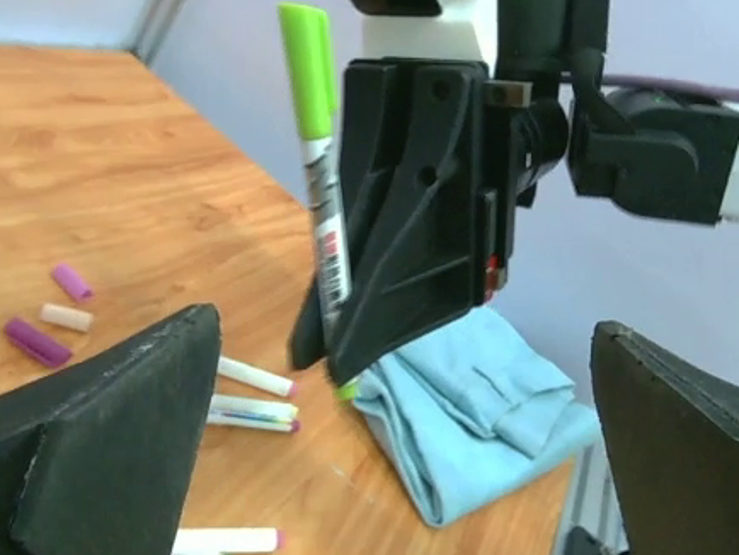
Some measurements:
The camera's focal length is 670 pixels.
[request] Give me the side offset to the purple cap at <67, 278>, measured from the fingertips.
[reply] 9.5 inches left.
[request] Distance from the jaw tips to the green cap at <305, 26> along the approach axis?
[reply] 3.7 inches.
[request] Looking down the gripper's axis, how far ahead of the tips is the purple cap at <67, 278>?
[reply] 7.6 inches.
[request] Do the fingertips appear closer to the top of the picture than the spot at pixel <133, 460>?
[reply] Yes.
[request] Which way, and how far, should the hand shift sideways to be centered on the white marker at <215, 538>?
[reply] 4.2 inches left.
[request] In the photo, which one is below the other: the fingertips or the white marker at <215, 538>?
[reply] The white marker at <215, 538>.
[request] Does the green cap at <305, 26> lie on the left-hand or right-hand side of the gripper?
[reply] Left.
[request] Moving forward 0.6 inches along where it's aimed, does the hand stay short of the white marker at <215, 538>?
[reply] Yes.
